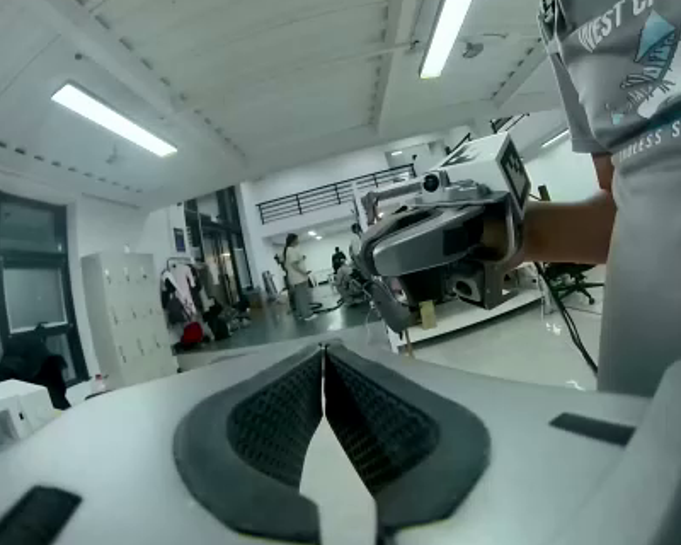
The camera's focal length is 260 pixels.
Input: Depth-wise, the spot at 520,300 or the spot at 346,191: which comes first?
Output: The spot at 520,300, I think.
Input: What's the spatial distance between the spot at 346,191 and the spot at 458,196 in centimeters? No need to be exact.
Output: Somewhere around 474 cm.
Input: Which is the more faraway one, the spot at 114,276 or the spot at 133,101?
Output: That's the spot at 114,276.
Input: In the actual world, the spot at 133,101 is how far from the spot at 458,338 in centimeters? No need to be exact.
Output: Close to 407 cm.
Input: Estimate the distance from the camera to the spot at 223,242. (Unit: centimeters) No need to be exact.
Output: Somewhere near 495 cm.
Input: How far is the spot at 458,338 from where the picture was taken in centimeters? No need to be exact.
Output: Roughly 288 cm.
